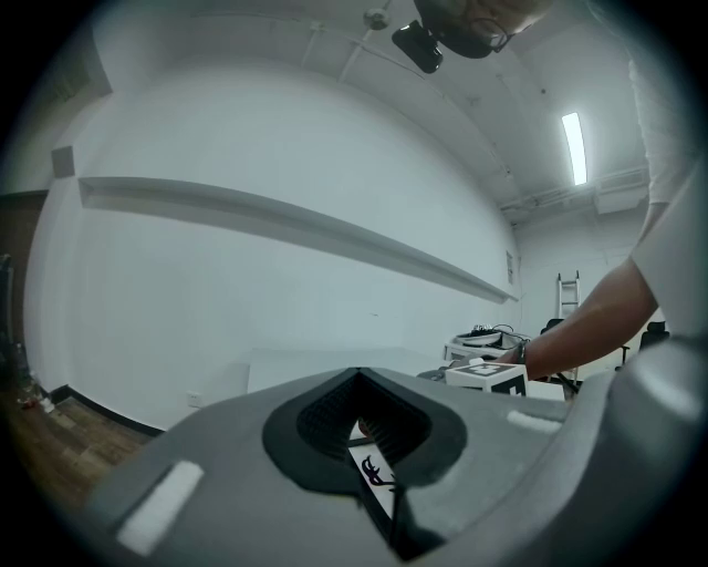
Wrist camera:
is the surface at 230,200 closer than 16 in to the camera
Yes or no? no
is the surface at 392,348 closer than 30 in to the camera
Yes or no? no
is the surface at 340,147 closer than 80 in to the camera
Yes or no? yes
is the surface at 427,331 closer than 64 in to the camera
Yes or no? yes
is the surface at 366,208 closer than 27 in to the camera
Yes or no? no
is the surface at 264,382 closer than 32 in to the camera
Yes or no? yes
